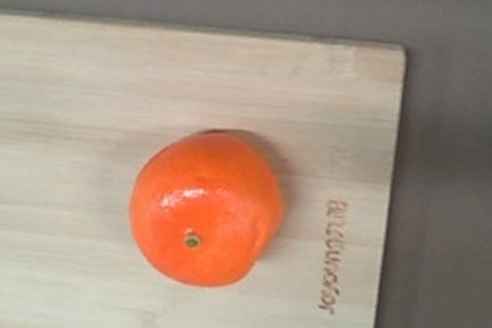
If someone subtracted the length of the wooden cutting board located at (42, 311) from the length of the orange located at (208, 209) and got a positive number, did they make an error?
Yes

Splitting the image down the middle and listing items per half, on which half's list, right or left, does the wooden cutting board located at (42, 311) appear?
Left

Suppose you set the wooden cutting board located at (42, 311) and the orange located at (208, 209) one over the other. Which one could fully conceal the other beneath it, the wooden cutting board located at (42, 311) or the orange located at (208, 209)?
The wooden cutting board

